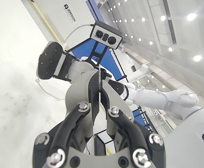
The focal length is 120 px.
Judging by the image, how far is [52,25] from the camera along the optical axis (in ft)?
9.199

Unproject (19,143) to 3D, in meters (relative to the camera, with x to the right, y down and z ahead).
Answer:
(-0.184, 0.133, 0.247)

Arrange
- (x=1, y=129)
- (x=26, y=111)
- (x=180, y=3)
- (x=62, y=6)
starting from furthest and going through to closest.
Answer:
1. (x=180, y=3)
2. (x=62, y=6)
3. (x=26, y=111)
4. (x=1, y=129)

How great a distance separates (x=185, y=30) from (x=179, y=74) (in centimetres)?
284.2

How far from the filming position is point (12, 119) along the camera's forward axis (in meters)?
0.257

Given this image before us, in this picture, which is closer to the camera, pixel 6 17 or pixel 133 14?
pixel 6 17

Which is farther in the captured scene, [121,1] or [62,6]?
[121,1]

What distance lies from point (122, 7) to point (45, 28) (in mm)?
8830

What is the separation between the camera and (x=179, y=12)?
241.11 inches

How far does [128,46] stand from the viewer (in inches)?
403.72

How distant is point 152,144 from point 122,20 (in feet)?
37.819

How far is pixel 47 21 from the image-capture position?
9.010 ft

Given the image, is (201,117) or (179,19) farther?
(179,19)

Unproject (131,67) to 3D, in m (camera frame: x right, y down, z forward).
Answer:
(2.304, -1.321, 8.935)

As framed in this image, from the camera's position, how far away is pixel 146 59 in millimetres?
9212

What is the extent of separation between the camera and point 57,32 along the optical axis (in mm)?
2908

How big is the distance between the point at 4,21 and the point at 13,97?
0.275m

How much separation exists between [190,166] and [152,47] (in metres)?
9.810

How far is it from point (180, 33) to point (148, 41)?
2.537m

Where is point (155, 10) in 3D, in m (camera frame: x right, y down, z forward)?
(3.542, -4.840, 7.367)

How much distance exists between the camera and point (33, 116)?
31.9 cm

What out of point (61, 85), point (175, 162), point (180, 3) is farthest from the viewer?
point (180, 3)

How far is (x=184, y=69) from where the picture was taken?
24.485 feet
